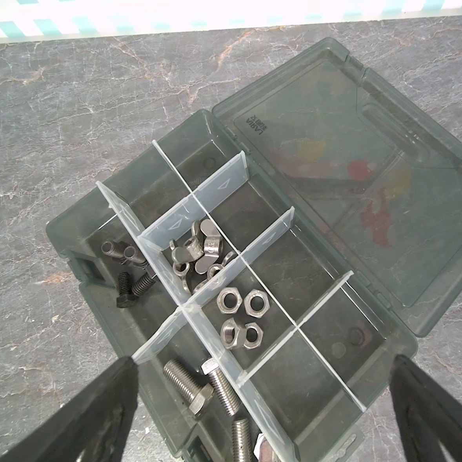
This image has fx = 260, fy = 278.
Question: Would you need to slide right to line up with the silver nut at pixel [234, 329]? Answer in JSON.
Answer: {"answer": false}

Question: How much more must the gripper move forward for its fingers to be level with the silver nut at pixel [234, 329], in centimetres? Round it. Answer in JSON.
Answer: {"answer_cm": 12}

